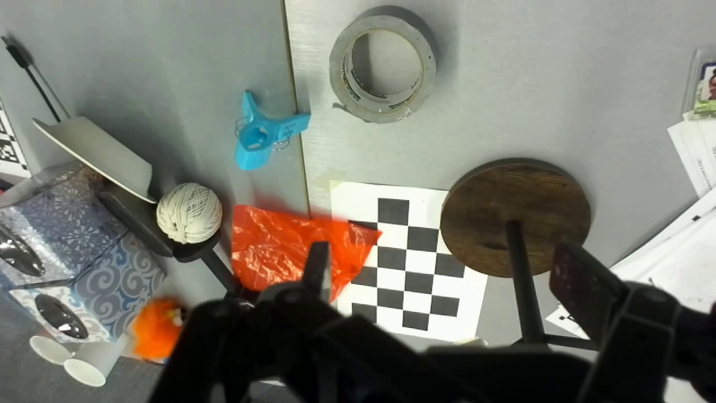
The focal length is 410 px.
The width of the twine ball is 80 mm.
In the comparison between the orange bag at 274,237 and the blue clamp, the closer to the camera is the blue clamp.
